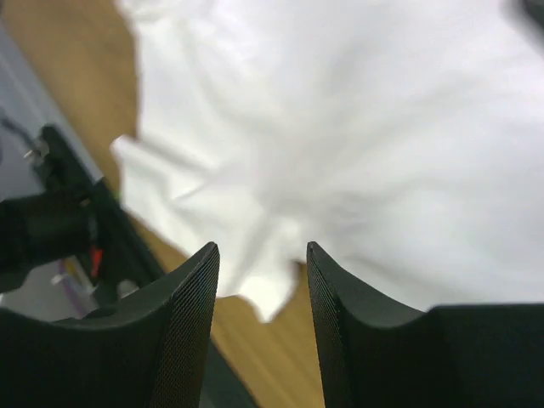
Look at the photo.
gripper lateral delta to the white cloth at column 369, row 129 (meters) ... 0.05 right
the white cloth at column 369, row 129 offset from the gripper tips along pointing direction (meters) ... 0.05
